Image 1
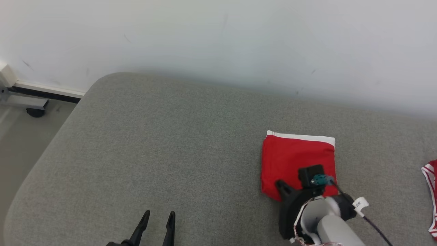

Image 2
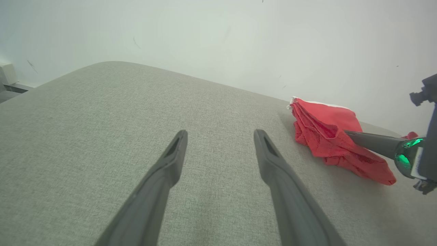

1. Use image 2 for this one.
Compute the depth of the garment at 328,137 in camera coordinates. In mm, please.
252 millimeters
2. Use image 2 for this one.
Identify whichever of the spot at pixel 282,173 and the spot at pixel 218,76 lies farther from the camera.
the spot at pixel 218,76
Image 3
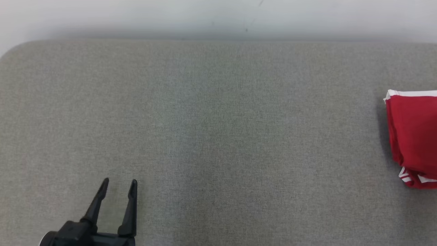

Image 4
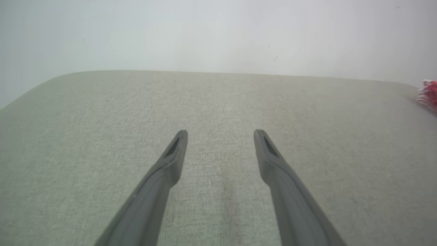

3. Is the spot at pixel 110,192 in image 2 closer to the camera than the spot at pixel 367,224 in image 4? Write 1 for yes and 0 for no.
0
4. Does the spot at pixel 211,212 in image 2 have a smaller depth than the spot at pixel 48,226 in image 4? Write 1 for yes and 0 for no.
0
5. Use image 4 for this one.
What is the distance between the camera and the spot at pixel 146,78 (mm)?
336 millimeters
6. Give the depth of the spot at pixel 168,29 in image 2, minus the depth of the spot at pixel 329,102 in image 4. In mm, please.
267 millimeters
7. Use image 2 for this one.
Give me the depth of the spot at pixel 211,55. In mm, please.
607 millimeters
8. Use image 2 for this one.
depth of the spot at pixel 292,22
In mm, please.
538 millimeters
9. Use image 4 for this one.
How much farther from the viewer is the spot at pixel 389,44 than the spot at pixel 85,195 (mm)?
420 millimeters
